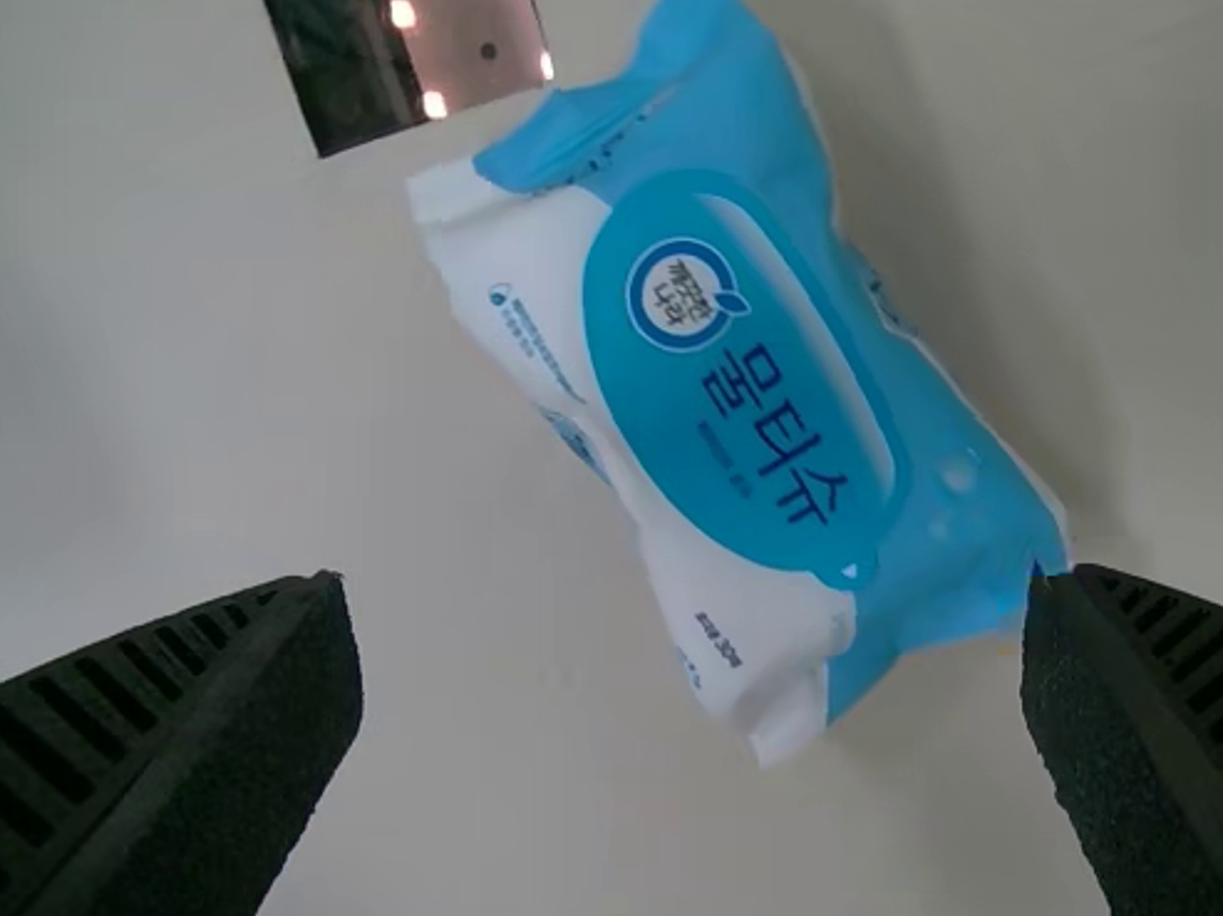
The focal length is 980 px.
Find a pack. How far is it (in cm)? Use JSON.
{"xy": [760, 425], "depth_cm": 18.1}
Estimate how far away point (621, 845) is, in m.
0.26
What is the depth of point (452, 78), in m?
0.22
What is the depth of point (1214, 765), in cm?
7.9
